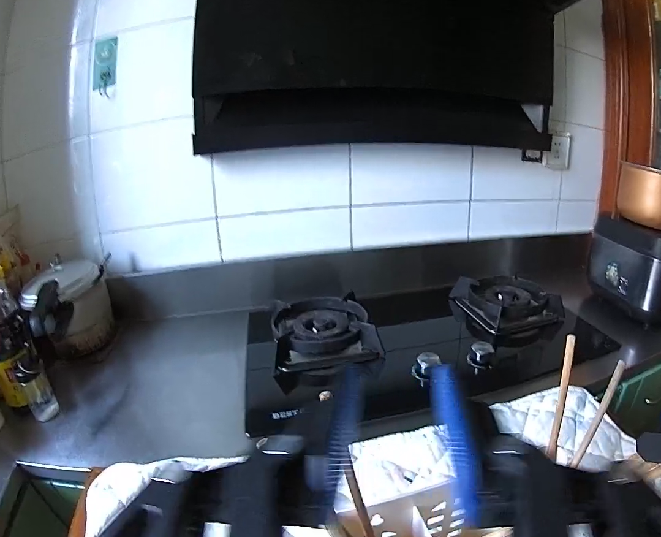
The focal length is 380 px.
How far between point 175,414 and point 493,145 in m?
0.909

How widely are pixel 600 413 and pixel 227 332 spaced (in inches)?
29.03

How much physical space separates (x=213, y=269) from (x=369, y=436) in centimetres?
56.7

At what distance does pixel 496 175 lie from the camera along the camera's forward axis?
3.100 feet

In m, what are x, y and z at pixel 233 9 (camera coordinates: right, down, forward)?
(-0.228, -0.533, 0.639)

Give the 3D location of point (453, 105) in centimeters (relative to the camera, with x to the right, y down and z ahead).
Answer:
(28.0, -39.5, 81.1)

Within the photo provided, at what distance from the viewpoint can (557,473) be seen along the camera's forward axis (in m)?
0.060

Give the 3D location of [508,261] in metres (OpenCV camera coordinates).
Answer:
(0.511, -0.022, 1.006)

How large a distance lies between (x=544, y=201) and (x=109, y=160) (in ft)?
3.959

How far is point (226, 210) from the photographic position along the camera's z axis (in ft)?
2.889

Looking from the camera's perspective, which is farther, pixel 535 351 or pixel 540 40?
pixel 540 40

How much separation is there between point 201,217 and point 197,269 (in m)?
0.123

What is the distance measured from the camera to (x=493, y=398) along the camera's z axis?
0.547 meters

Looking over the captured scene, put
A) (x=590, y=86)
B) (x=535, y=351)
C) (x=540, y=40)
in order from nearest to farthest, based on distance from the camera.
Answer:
1. (x=535, y=351)
2. (x=540, y=40)
3. (x=590, y=86)

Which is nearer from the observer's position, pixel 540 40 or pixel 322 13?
pixel 322 13

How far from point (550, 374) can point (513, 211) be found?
56.2 centimetres

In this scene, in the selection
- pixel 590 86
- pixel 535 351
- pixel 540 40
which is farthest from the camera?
pixel 590 86

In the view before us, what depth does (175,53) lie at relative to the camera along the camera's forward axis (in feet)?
2.406

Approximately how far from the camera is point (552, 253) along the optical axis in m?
1.021

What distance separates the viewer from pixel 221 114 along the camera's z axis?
0.754m

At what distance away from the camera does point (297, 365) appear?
664 millimetres

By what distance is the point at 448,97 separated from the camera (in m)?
0.804

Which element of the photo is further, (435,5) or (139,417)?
(435,5)
